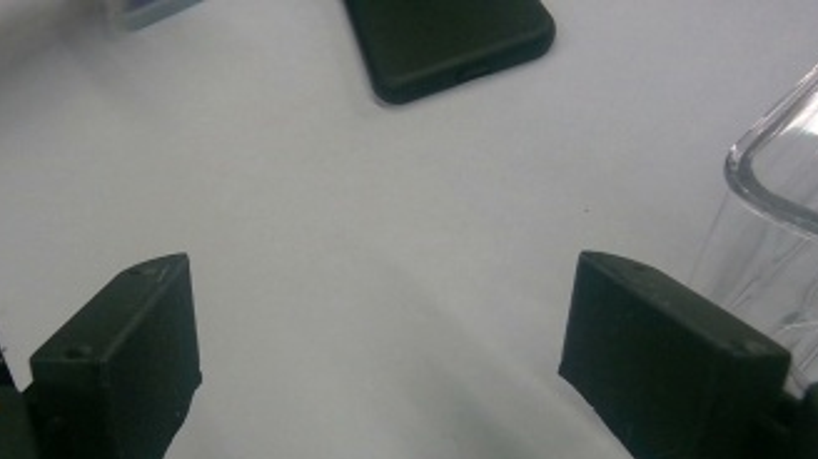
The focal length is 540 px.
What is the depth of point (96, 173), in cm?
26.2
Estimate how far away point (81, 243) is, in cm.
23.8
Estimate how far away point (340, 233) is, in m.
0.201
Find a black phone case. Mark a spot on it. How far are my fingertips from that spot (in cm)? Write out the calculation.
Where the fingertips would meet: pixel (386, 330), depth ≈ 11.2 cm
Black phone case: pixel (435, 43), depth ≈ 23.0 cm
Forward = object depth − fingertip depth = 23.0 − 11.2 = 11.8 cm
Right of the fingertips ≈ 3.0 cm
Down from the fingertips ≈ -11.5 cm
Distance = √(forward² + right² + down²) = √(11.8² + 3.0² + (-11.5)²) = 16.7 cm
